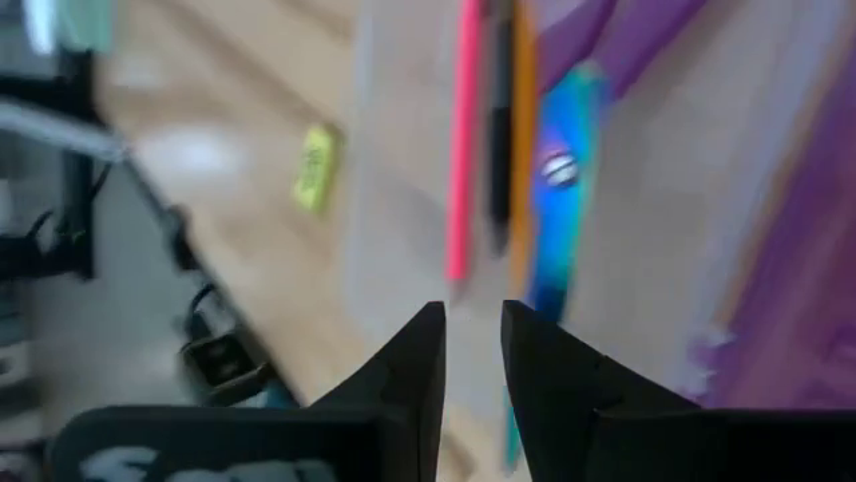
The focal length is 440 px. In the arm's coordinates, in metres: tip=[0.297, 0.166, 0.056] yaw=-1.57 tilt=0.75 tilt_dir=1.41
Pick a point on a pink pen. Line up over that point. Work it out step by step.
Pink pen: pixel (468, 40)
Going straight down, the gripper lands at: (572, 267)
Gap right in the image ≈ -0.047 m
Gap up in the image ≈ 0.078 m
Image right, in the arm's axes = (cos(yaw), sin(yaw)) = (cos(-1.57), sin(-1.57)) = (0.001, -1.000)
Image up, in the arm's axes = (-sin(yaw), cos(yaw)) = (1.000, 0.001)
Move = gap right × image right + gap up × image up = -0.047 × (0.001, -1.000) + 0.078 × (1.000, 0.001) = (0.078, 0.047) m
Goal = tip + move = (0.297, 0.166) + (0.078, 0.047) = (0.375, 0.213) m
Length of the move = √(0.078² + 0.047²) = 0.091 m
Lined up before moving (within 0.02 m)? 0.091 ≥ 0.02, so no
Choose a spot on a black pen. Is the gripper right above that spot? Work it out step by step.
Black pen: pixel (500, 114)
Going straight down, the gripper lands at: (572, 267)
Gap right in the image ≈ -0.031 m
Gap up in the image ≈ 0.051 m
Image right, in the arm's axes = (cos(yaw), sin(yaw)) = (cos(-1.57), sin(-1.57)) = (0.001, -1.000)
Image up, in the arm's axes = (-sin(yaw), cos(yaw)) = (1.000, 0.001)
Move = gap right × image right + gap up × image up = -0.031 × (0.001, -1.000) + 0.051 × (1.000, 0.001) = (0.051, 0.031) m
Goal = tip + move = (0.297, 0.166) + (0.051, 0.031) = (0.348, 0.197) m
Length of the move = √(0.051² + 0.031²) = 0.060 m
Lined up (within 0.02 m)? 0.060 ≥ 0.02, so no
